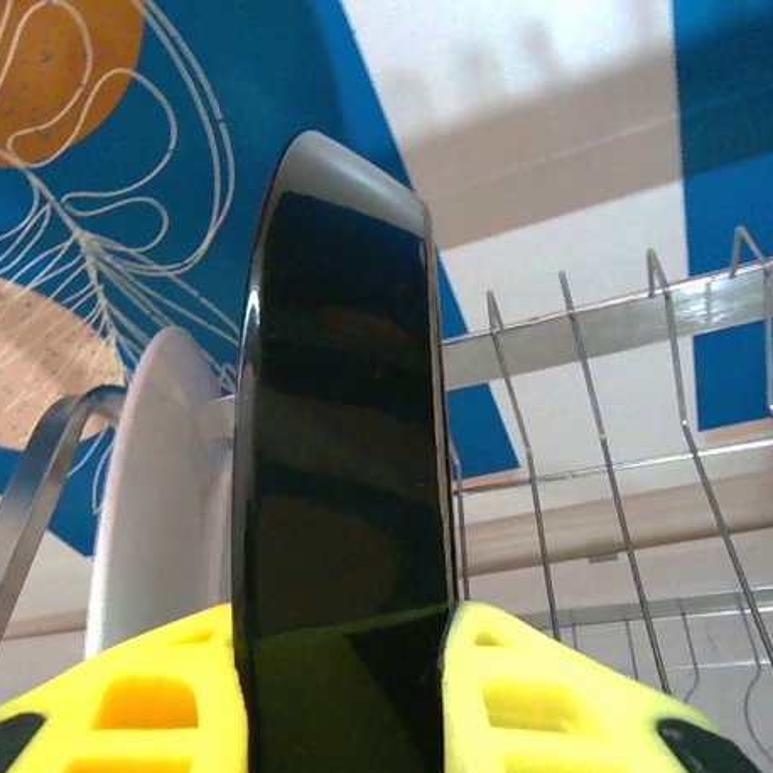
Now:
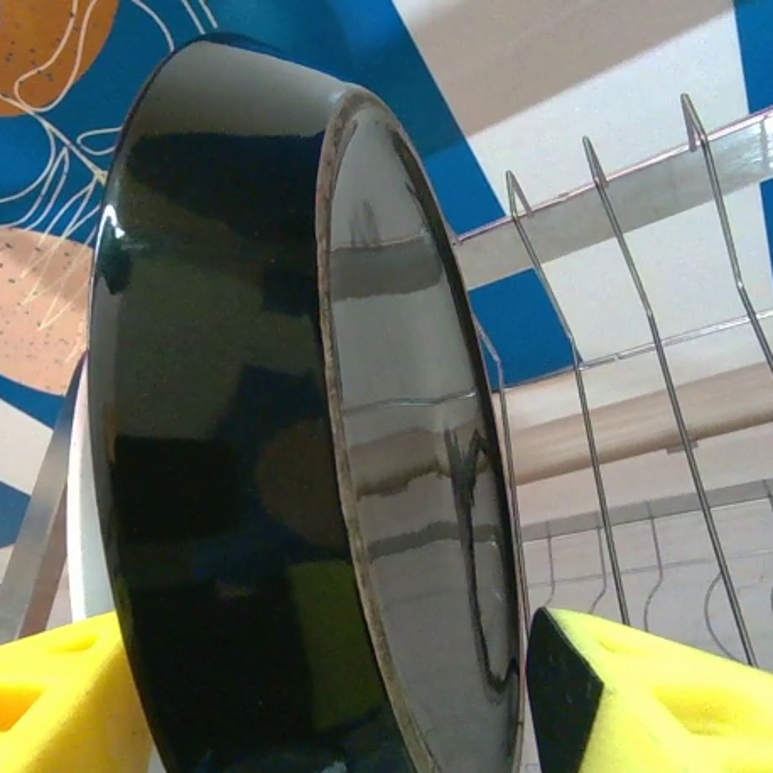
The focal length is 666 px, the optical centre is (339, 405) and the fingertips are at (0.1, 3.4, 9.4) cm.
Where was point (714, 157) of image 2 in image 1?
[673, 307]
